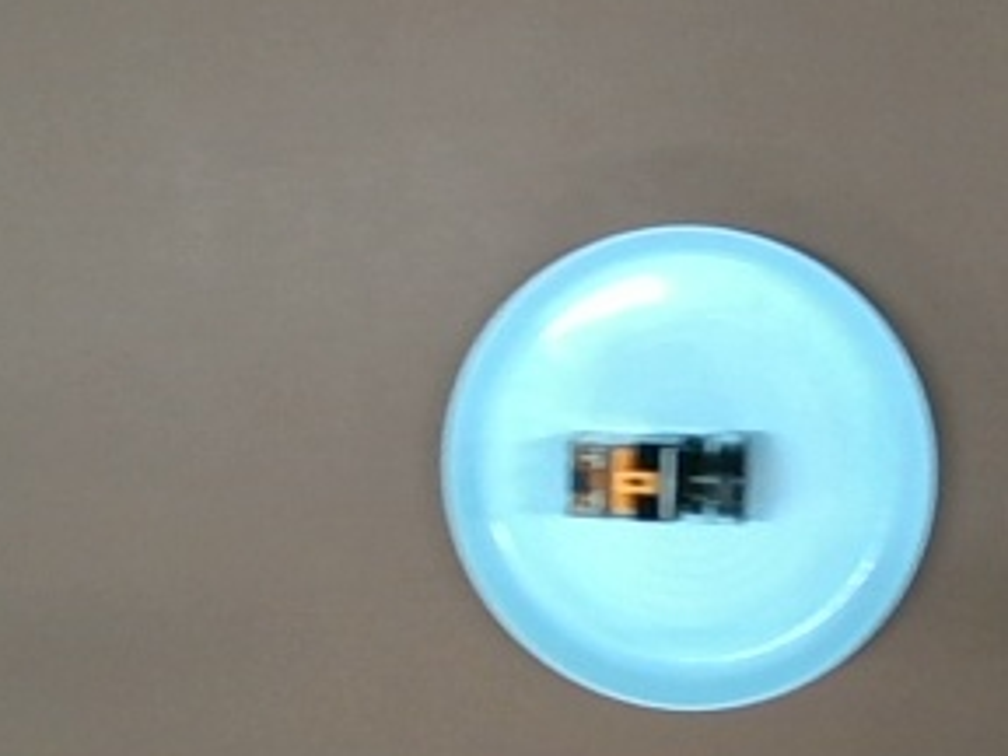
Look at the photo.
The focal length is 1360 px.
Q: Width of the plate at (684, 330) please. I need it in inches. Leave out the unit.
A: 7.5
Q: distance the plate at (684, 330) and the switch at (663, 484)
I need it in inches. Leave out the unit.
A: 2.5
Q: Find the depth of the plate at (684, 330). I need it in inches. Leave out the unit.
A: 20.4
